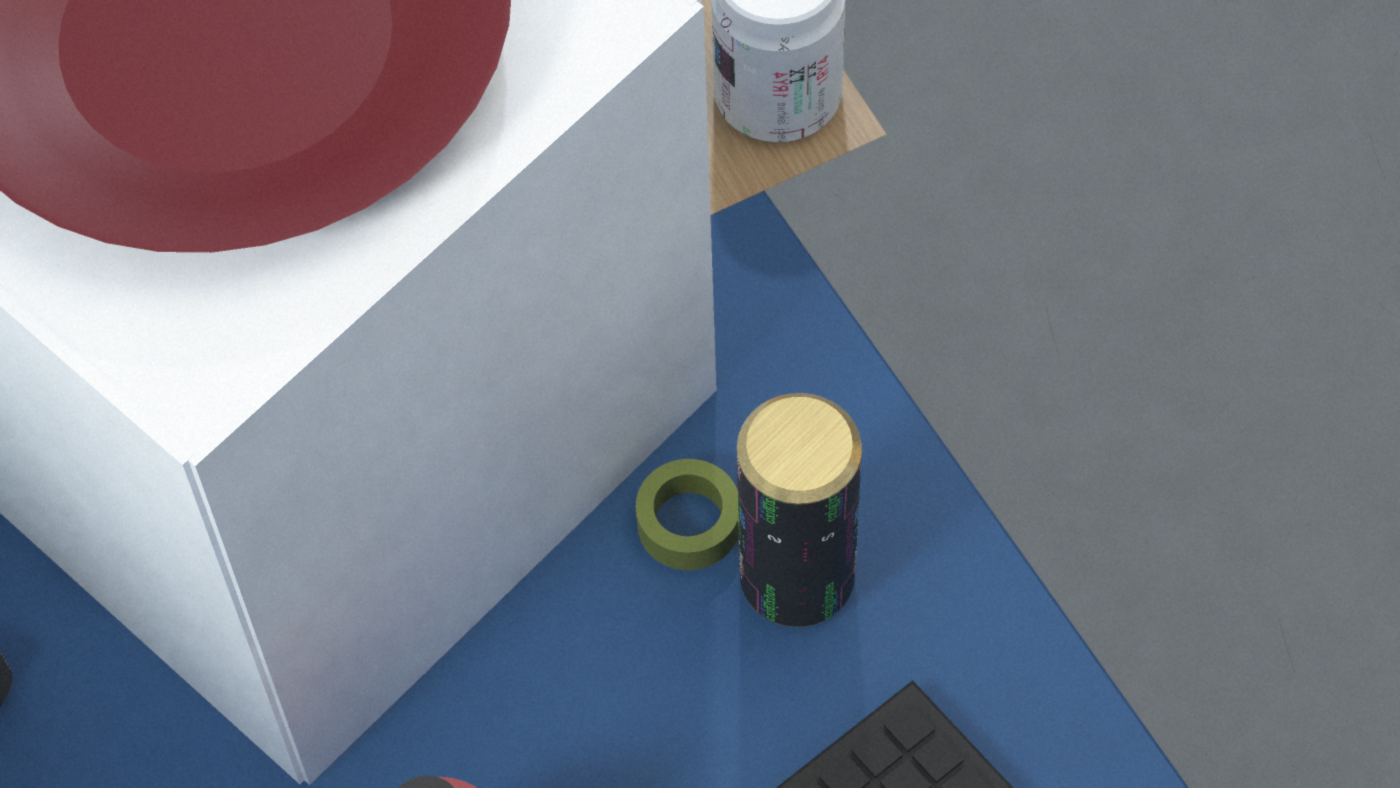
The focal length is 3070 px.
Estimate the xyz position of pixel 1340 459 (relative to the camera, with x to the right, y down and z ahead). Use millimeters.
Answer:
(478, 49, 2288)

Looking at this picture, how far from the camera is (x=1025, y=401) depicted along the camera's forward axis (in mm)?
2317

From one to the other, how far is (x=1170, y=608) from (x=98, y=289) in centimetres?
124.9

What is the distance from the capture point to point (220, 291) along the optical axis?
1135 mm

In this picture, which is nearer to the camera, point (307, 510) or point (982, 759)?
point (307, 510)

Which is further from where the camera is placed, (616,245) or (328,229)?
(616,245)

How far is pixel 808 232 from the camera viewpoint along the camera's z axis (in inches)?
94.23

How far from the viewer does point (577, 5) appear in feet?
3.917

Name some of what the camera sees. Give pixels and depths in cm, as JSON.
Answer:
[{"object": "can", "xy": [798, 508], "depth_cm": 129.4}]

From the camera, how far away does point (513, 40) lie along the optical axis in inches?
46.72

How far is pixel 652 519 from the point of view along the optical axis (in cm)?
141.1

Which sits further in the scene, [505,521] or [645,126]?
[505,521]

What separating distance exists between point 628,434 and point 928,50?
112.5cm

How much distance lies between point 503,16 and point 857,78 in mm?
1320

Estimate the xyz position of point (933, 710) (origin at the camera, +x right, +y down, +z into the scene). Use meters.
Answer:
(0.104, 0.141, 1.368)

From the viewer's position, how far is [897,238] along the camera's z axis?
2389 mm

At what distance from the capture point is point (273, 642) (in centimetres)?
124.7

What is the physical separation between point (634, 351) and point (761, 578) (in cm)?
11.6
